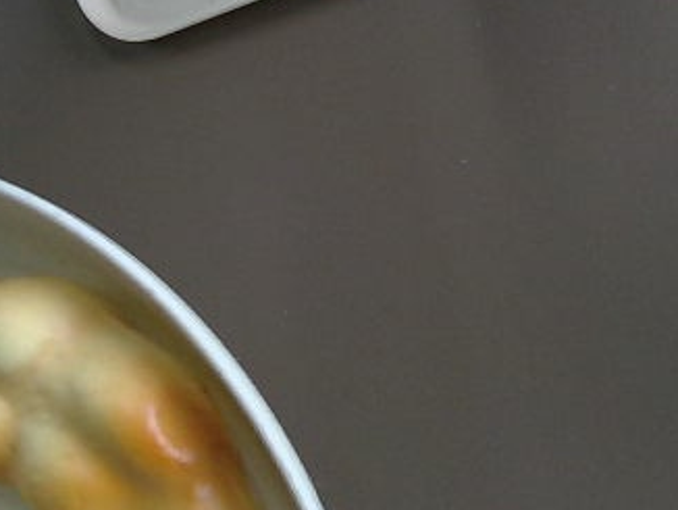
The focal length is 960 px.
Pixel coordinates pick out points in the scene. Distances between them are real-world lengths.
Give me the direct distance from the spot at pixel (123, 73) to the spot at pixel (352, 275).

5.8 inches or so.

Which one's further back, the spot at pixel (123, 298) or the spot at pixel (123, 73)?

The more distant is the spot at pixel (123, 73).

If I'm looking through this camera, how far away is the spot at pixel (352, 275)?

16.6 inches, roughly.

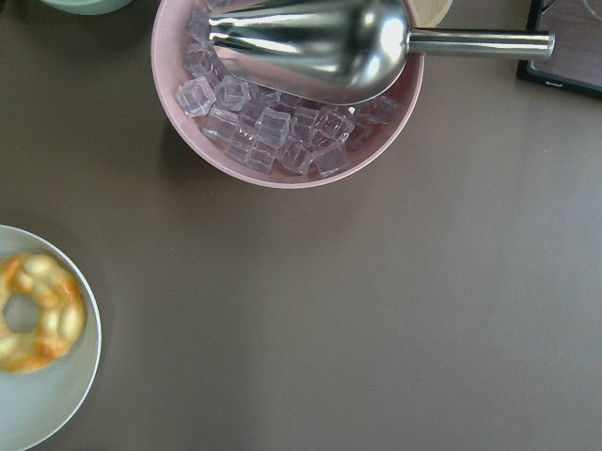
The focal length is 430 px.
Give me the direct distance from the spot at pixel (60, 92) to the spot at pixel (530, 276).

18.6 inches or so.

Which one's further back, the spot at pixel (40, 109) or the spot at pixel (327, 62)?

The more distant is the spot at pixel (40, 109).

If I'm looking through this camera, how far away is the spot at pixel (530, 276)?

16.1 inches, roughly.

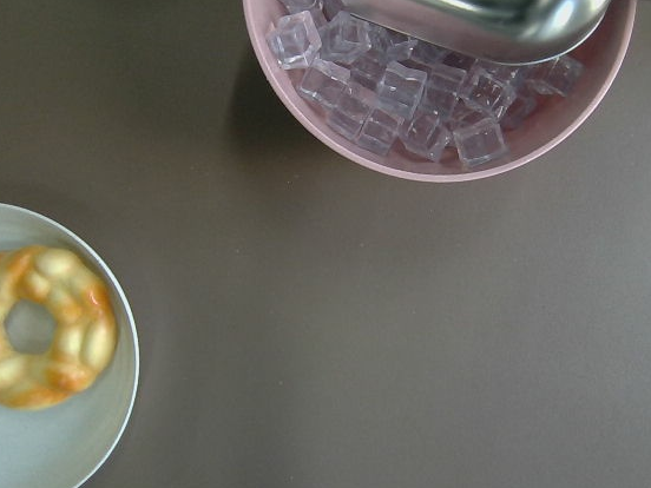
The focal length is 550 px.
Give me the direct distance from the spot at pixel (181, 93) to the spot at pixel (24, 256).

5.6 inches or so.

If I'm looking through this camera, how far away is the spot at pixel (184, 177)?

14.4 inches, roughly.

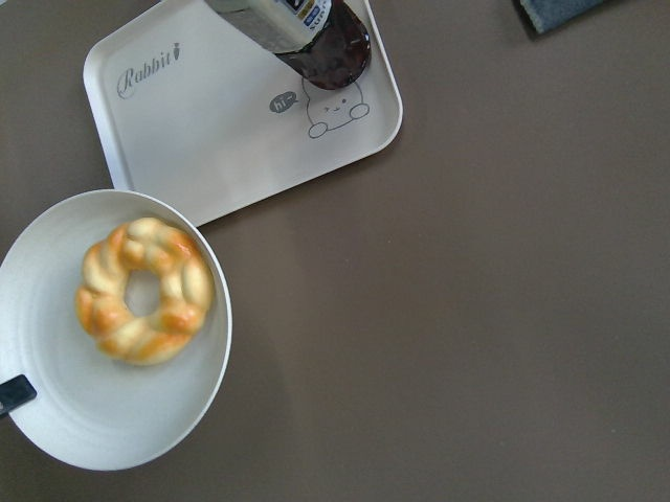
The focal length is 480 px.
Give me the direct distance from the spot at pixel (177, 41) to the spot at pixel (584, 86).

14.9 inches or so.

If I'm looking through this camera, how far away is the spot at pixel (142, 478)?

21.0 inches, roughly.

